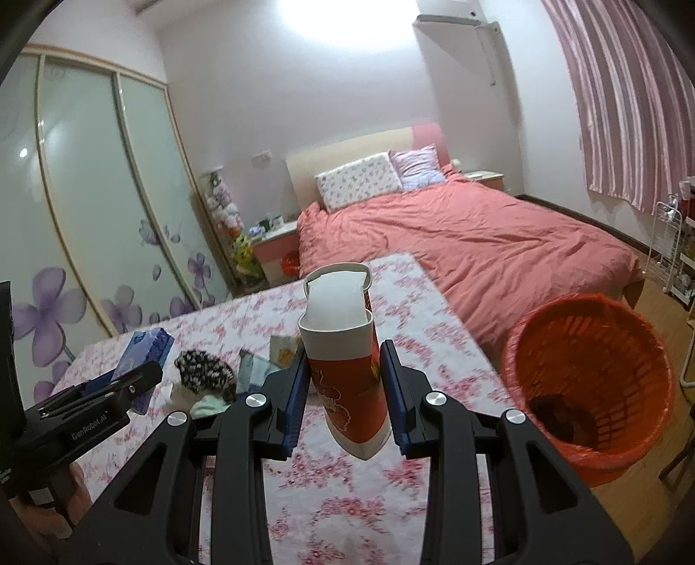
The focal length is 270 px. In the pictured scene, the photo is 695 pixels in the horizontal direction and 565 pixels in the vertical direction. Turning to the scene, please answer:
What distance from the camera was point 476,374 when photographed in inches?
10.06

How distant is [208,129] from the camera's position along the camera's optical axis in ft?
6.17

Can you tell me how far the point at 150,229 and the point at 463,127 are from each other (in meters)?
2.83

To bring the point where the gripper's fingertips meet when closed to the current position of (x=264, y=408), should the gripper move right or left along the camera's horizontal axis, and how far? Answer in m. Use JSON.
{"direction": "left", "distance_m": 0.026}

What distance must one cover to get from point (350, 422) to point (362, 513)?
0.452ft

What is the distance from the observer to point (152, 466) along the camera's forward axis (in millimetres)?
43

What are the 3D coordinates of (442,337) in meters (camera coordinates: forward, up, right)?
(0.319, -0.069, 0.120)

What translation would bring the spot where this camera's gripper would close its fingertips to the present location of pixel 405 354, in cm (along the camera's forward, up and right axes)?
(18.5, -5.1, 6.9)

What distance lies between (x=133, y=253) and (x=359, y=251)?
126.6 cm

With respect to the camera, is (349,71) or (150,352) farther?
(349,71)

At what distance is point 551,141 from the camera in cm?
183.7

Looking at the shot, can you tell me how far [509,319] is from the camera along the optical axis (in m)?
0.63

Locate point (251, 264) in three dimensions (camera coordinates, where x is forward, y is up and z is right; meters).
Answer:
(2.294, 0.161, -0.863)

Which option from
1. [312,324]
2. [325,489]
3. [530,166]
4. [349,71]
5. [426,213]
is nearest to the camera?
[312,324]

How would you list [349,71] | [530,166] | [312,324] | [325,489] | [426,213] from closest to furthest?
[312,324], [325,489], [426,213], [349,71], [530,166]

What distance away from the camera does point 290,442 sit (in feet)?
0.21

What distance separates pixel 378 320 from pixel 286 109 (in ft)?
7.46

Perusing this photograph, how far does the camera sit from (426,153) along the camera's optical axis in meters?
2.12

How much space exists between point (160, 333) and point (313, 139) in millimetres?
2323

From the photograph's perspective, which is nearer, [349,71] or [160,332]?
[160,332]

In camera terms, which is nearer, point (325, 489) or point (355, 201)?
point (325, 489)

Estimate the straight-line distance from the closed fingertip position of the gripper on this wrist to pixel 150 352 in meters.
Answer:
0.15

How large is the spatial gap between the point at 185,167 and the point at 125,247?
3.949 ft

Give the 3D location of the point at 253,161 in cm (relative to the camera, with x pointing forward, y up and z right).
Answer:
(209.1, 106.9, -83.1)

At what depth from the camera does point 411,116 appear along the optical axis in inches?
82.69

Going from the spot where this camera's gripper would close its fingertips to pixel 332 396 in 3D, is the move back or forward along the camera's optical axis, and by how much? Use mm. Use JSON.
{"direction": "back", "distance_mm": 24}

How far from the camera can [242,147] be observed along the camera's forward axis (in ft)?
6.62
